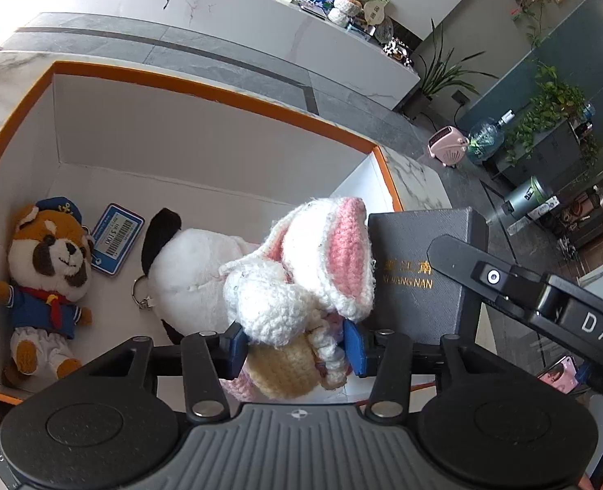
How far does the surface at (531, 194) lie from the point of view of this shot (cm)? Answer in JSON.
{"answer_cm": 206.3}
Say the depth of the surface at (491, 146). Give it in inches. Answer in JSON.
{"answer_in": 81.7}
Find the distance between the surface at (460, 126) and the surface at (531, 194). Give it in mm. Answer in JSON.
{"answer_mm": 873}
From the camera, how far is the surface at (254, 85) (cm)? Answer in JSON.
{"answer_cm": 117.7}
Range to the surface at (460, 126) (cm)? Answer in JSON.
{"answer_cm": 218.5}
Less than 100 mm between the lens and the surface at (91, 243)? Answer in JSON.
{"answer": false}
